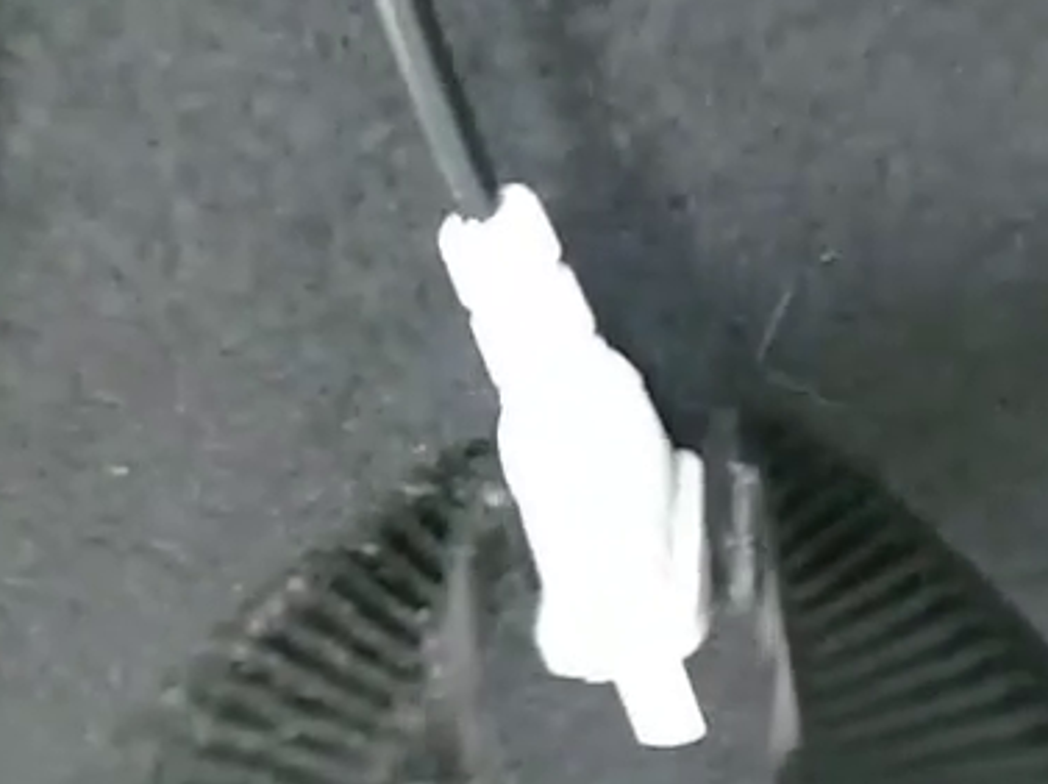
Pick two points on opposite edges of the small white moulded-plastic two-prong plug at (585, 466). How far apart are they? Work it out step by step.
True size ≈ 1.5 cm
Edges: (508, 485), (670, 446)
Size in pixels = √((670 - 508)² + (485 - 446)²) = 167 px
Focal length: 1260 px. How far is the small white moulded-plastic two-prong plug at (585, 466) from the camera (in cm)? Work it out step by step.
Depth = focal length × true size / size in pixels = 1260 × 1.5 / 167 = 11.3 cm
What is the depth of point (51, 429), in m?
0.12
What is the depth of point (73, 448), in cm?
12.5
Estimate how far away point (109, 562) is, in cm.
13.3
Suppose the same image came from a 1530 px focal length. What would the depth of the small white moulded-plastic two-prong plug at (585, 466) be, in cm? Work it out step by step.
Depth = focal length × true size / size in pixels = 1530 × 1.5 / 167 = 13.7 cm
